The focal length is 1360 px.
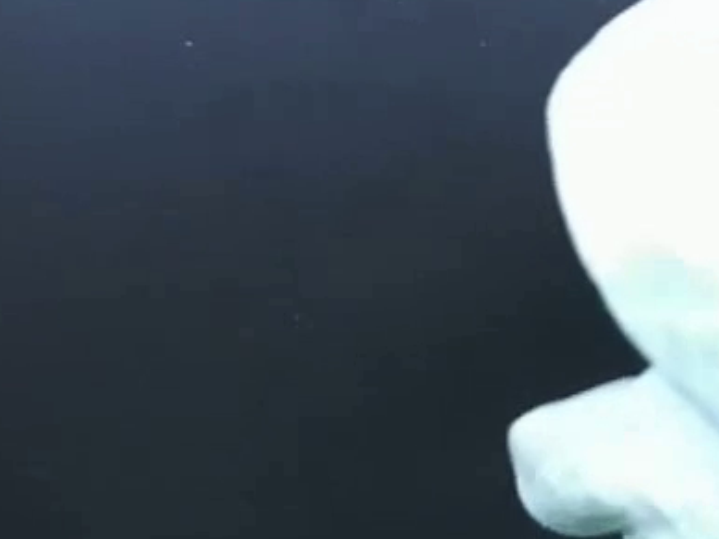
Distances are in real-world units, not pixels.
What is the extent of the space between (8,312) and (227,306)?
70 mm

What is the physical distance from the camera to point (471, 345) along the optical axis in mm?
430

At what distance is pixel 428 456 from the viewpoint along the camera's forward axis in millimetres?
437

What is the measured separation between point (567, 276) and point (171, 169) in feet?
0.415

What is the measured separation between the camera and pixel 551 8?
41.3cm

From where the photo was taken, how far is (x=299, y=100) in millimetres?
436

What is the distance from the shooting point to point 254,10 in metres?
0.436

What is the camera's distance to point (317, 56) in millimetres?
433

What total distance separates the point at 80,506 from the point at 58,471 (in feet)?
0.044

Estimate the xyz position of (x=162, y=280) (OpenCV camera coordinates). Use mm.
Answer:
(-59, 4, 452)

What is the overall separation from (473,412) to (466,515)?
3.5 centimetres

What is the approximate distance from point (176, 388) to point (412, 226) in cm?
9.3

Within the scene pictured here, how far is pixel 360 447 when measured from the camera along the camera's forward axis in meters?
0.442

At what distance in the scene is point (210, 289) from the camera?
1.473 ft

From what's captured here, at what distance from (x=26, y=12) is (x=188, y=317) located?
102 millimetres

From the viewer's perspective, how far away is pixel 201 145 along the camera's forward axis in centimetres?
44.5

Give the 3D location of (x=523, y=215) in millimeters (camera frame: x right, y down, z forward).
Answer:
(50, -17, 422)

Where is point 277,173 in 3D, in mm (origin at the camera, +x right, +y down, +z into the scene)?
(-24, -29, 440)
